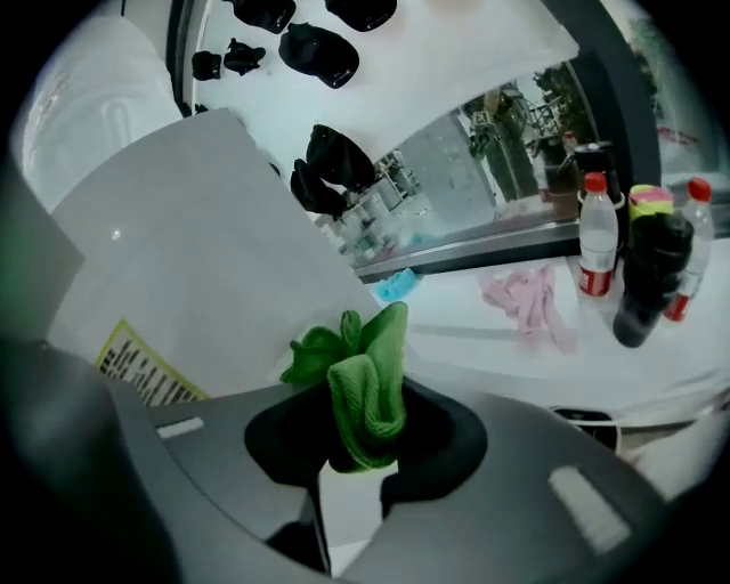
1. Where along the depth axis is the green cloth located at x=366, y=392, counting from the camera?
3.3 inches
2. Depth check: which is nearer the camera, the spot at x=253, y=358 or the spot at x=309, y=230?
The spot at x=253, y=358
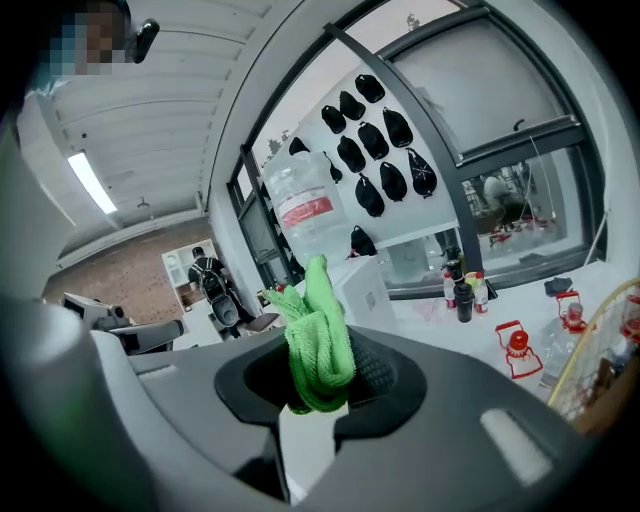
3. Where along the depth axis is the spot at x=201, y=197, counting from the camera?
105.6 inches
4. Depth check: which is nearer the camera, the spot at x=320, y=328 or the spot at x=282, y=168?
The spot at x=320, y=328
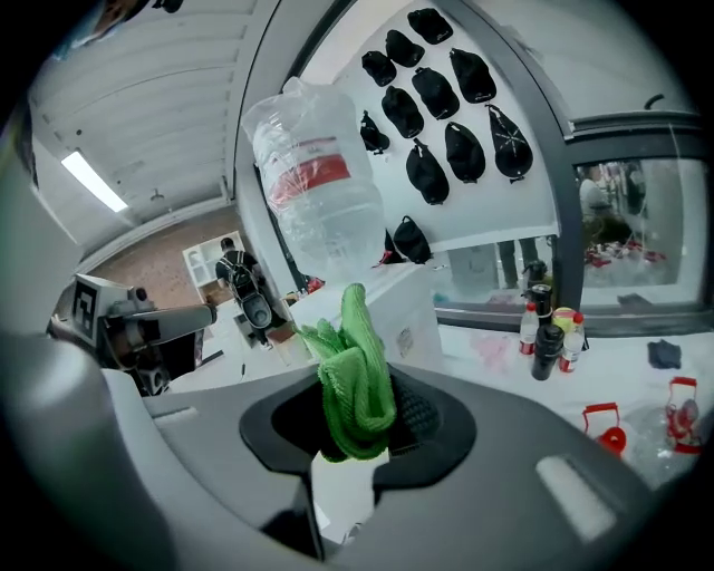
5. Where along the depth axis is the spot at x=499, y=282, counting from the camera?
26.8 inches
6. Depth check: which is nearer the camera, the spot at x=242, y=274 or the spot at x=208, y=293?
The spot at x=242, y=274
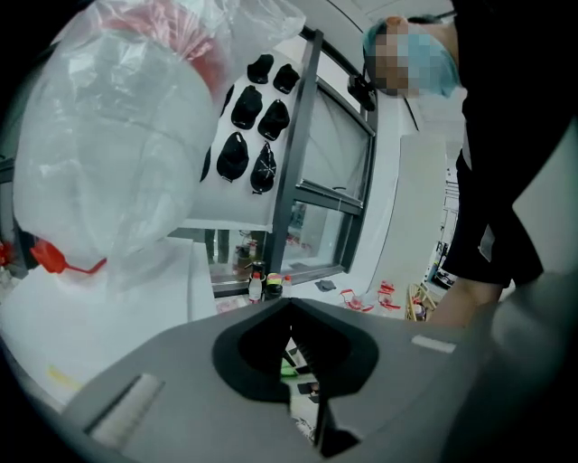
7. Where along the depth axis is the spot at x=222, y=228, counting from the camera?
27.1 inches
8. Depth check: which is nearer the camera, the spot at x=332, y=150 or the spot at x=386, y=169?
The spot at x=332, y=150
